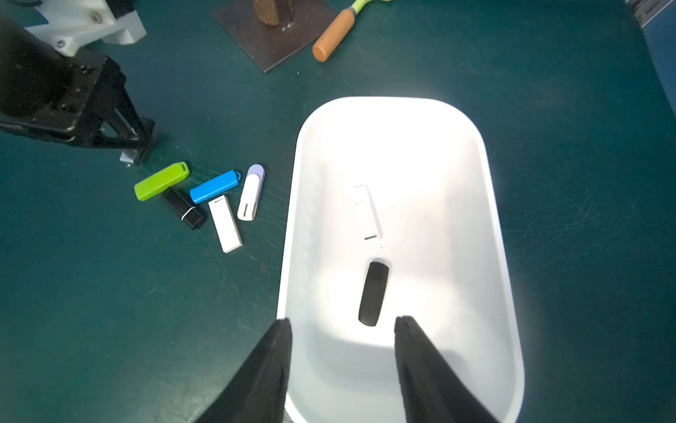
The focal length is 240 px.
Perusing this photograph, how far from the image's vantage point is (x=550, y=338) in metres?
0.221

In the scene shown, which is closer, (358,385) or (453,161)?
(358,385)

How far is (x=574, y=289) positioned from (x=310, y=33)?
438mm

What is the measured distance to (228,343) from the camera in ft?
0.738

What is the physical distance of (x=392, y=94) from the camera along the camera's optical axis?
1.045 feet

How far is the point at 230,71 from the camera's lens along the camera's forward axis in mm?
338

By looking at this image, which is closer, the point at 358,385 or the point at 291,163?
the point at 358,385

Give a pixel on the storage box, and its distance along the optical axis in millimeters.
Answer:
(488, 182), 202 millimeters

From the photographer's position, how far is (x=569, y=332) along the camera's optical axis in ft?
0.730

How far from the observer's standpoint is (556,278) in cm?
23.8

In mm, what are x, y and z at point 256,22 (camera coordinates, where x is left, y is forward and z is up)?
(124, 368, 263)

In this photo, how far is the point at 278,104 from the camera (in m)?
0.317

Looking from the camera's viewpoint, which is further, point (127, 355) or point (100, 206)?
point (100, 206)

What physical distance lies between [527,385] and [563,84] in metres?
0.347

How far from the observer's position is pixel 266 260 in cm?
25.0

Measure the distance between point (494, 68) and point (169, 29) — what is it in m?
0.490

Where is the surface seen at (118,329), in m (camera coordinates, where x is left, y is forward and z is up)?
(0.212, 0.230, -0.114)

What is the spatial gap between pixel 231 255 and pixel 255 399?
8.40 inches
